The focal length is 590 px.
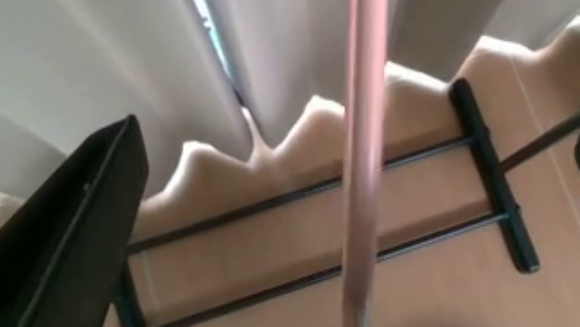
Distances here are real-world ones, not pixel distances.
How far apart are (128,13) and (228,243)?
639 millimetres

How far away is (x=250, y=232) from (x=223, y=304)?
14.5 cm

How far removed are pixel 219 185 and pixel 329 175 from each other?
0.22 m

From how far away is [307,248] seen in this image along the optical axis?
114.6 centimetres

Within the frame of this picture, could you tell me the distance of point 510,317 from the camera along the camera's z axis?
43.44 inches

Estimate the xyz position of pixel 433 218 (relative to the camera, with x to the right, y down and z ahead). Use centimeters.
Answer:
(28.4, 10.8, 114.7)

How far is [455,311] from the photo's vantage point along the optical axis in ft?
3.64

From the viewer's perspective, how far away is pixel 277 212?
116.4 centimetres

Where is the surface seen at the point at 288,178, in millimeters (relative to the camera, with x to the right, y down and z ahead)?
(-2, 30, 1177)

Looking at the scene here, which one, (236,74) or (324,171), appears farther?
(324,171)

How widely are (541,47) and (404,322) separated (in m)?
0.62

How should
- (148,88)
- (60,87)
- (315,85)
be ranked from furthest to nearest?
(315,85), (148,88), (60,87)

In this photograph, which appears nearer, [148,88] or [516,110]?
[148,88]

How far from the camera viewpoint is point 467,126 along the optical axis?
3.819 ft

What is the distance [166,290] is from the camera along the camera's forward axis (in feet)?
3.75

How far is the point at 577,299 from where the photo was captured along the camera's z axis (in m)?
1.10

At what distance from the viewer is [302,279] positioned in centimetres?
112.7

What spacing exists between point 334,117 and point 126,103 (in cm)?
48.0

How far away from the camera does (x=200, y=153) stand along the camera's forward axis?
3.918ft

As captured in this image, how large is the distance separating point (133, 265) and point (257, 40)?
2.126 ft

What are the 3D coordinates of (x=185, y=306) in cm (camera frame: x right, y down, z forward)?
(-19.6, 27.2, 113.3)

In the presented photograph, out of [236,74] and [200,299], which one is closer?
[236,74]

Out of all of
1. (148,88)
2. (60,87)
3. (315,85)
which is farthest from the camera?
(315,85)
